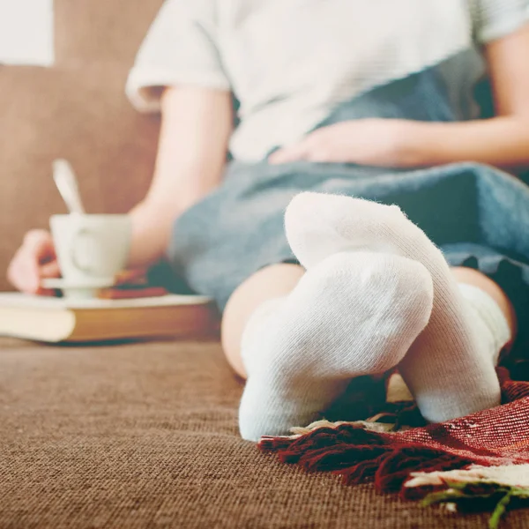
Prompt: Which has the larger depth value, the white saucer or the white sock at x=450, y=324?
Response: The white saucer

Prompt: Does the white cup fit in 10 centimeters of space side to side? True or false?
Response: True

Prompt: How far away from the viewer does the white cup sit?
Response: 98.7 centimeters

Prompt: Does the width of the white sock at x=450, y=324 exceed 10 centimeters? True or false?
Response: False

